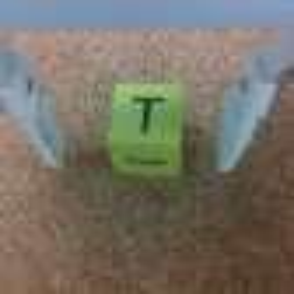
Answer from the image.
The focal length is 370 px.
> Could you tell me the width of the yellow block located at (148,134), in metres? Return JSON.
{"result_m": 0.032}
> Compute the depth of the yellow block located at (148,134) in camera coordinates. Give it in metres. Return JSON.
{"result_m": 0.166}
